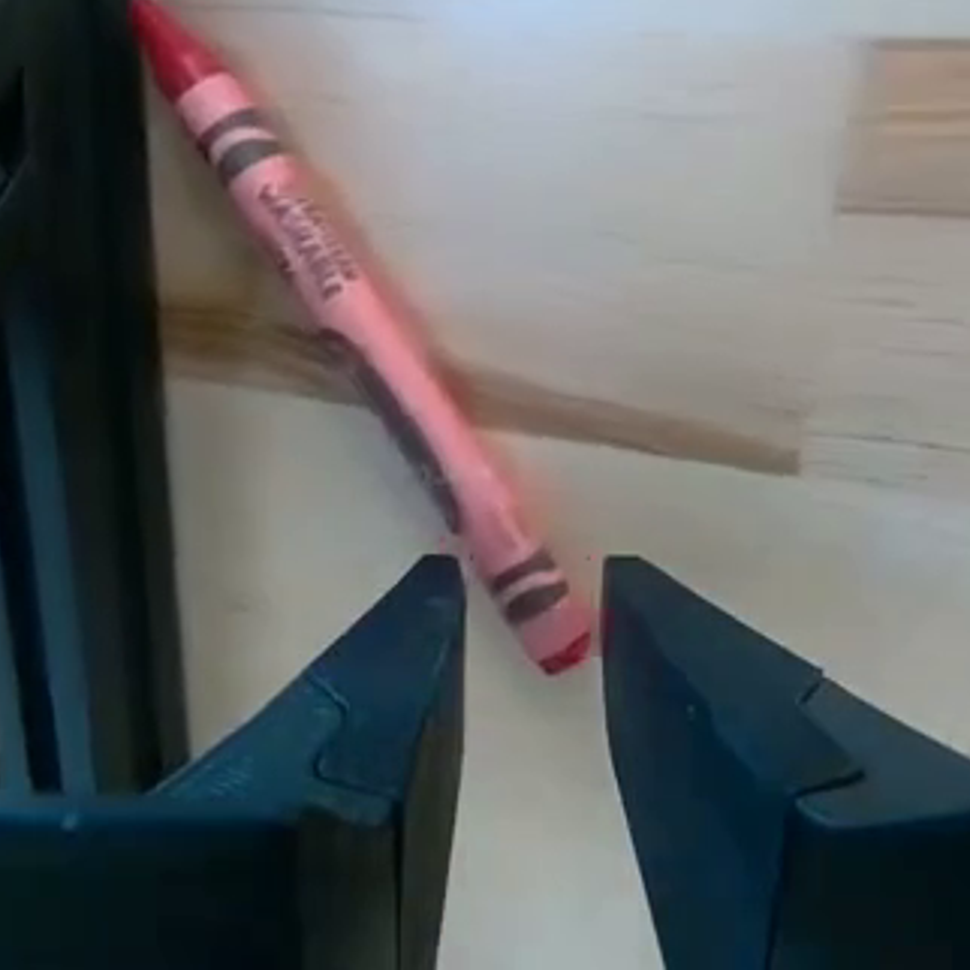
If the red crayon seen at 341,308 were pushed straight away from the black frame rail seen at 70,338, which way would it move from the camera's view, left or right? Right.
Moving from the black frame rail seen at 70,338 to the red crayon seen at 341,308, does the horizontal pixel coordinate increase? Yes.
